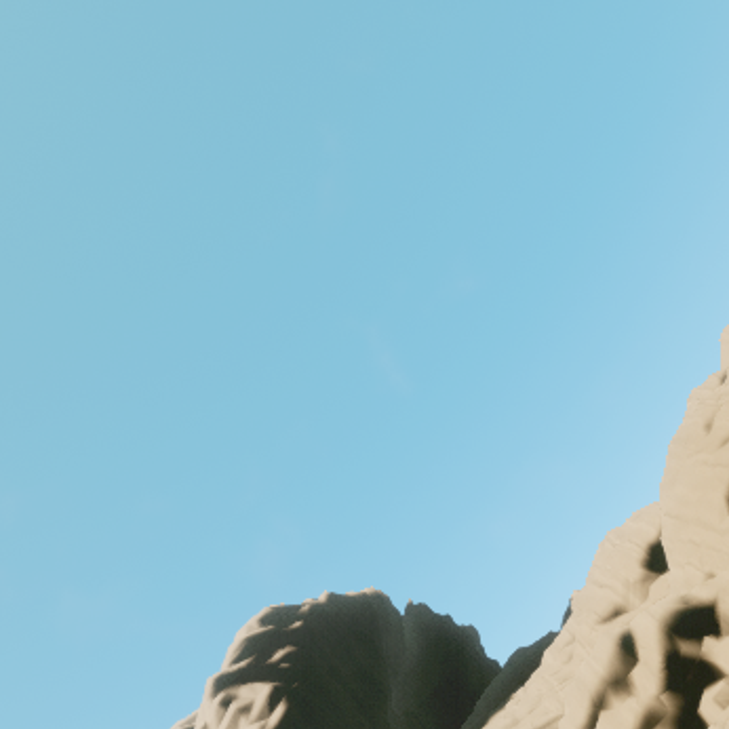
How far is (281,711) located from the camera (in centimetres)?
4521

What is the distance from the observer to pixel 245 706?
4804 centimetres

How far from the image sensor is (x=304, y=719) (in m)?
44.8

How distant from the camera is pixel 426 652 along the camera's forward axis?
6418 cm

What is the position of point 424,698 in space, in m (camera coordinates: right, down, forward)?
(5.71, 32.16, 60.23)

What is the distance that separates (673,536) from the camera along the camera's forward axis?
25.4 meters

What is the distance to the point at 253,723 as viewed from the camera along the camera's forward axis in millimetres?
45932

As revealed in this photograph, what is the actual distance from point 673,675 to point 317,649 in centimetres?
4007

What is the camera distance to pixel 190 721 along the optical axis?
56.1 meters

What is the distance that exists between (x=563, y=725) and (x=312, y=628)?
3852 centimetres

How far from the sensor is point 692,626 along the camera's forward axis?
65.0ft

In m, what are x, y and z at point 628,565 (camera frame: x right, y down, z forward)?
(14.39, 10.97, 33.68)

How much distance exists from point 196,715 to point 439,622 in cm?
2418

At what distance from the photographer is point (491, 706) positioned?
42375mm

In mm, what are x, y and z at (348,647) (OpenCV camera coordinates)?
(-1274, 24422, 55327)
